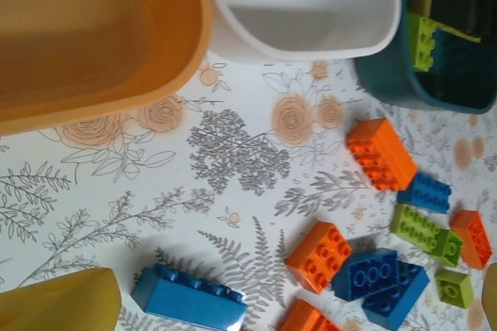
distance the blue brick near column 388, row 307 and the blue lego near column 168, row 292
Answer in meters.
0.199
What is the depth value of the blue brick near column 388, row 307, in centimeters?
31.9
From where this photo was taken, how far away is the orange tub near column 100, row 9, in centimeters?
21.6
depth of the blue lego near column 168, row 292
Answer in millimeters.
205
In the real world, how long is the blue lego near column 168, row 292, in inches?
2.7
